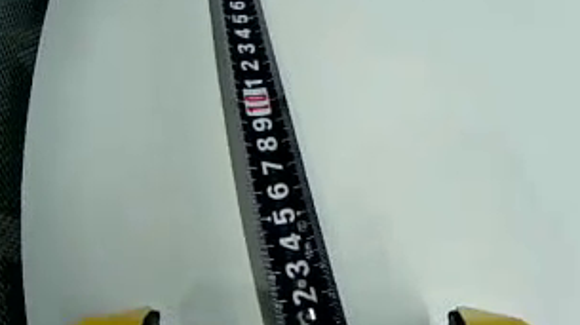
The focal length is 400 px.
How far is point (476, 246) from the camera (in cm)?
15.1
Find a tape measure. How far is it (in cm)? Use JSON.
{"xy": [290, 259], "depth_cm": 14.0}
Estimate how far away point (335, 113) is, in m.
0.181
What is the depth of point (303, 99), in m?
0.185
